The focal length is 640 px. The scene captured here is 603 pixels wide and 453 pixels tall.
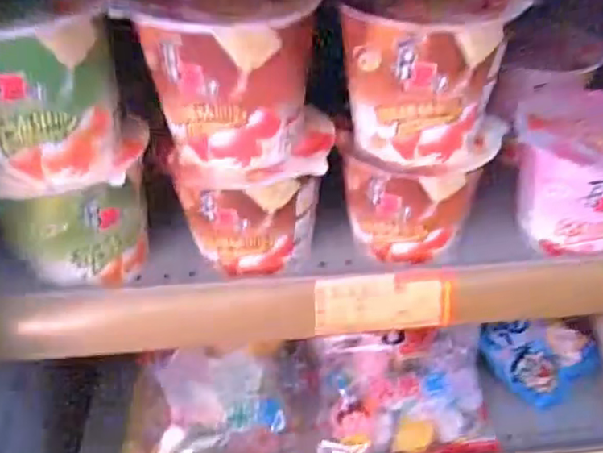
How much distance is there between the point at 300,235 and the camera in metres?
0.402

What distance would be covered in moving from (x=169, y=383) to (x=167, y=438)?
47 millimetres

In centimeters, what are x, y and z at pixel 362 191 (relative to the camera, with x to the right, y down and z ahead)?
(3.8, -2.1, 39.0)

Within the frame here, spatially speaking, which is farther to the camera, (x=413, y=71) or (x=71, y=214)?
(x=71, y=214)

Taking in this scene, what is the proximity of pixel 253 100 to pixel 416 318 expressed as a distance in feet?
0.566

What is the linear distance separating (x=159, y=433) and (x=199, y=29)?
1.207 ft

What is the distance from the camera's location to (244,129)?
34.9 centimetres

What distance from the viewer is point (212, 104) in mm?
337

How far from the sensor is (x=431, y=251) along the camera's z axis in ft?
1.327

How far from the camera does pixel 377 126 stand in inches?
14.13

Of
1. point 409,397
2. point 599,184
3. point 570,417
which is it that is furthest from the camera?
point 570,417

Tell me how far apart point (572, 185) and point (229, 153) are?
20.6 centimetres

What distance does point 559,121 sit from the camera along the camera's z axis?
415 millimetres

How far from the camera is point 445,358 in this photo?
57.1 cm

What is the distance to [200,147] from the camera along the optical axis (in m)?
0.360

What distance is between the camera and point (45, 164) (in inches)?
13.66

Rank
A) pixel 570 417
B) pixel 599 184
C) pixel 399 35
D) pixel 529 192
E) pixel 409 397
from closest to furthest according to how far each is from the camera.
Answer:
pixel 399 35, pixel 599 184, pixel 529 192, pixel 409 397, pixel 570 417

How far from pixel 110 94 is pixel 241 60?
82mm

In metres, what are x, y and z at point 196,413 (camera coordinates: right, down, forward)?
(-0.090, 0.162, 0.553)

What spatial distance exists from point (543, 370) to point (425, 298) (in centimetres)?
28.1

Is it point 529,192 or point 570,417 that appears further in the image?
point 570,417

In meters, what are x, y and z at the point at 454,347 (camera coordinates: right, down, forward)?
(0.141, 0.111, 0.573)

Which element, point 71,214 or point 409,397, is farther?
point 409,397
